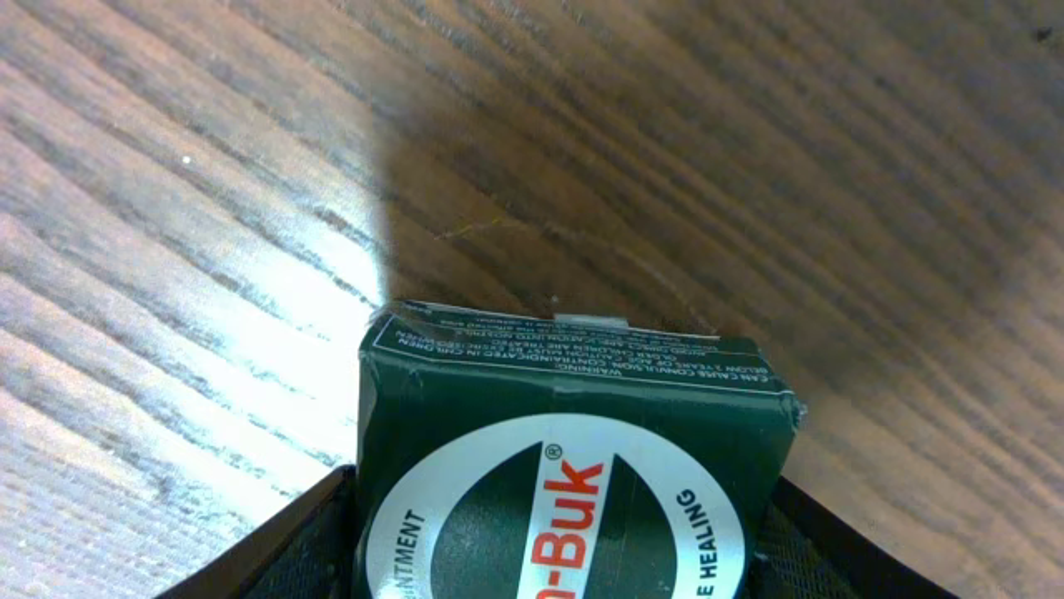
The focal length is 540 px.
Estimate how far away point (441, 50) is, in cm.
8.0
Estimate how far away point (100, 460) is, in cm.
10.2
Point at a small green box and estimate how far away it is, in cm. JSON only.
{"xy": [574, 443], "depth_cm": 7.1}
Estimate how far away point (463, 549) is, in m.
0.076
